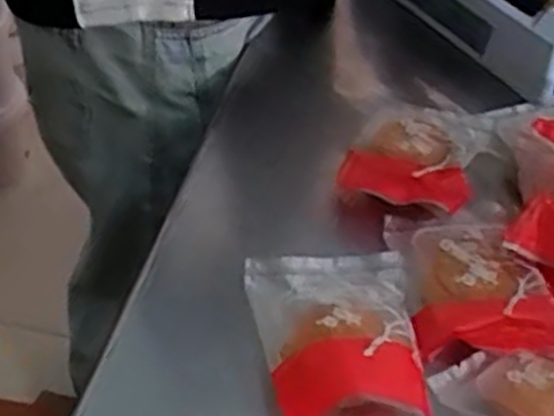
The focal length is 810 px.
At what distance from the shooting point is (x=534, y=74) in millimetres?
708

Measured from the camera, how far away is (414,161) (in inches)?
24.14

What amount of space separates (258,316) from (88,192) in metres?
0.387

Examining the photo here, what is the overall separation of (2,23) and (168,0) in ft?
2.974

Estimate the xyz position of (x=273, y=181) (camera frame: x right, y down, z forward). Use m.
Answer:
(-0.003, -0.022, 0.676)

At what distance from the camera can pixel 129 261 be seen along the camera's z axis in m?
0.873

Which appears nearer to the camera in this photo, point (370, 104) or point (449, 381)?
point (449, 381)

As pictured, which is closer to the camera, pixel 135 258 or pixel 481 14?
pixel 481 14

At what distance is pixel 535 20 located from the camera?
2.245 ft

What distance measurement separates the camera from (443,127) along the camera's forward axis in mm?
648

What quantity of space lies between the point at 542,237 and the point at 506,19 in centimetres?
24.3

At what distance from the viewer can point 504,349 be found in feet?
1.672

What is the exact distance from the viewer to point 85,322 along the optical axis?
3.203 feet

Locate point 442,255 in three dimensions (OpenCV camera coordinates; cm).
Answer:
(11.5, 3.3, 55.9)

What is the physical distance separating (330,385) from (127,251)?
0.449 metres

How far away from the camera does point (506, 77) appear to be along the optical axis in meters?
0.729

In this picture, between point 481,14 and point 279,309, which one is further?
point 481,14

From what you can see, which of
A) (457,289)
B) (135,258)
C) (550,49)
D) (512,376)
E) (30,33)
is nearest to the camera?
(512,376)

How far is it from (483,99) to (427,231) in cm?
25.2

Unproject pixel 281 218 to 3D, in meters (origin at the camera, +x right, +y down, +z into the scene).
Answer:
(0.004, 0.008, 0.608)

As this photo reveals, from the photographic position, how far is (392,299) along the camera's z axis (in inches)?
20.94

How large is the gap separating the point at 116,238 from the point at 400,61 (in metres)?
0.353

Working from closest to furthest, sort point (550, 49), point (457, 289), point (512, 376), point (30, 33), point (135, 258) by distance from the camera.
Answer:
point (512, 376), point (457, 289), point (550, 49), point (30, 33), point (135, 258)
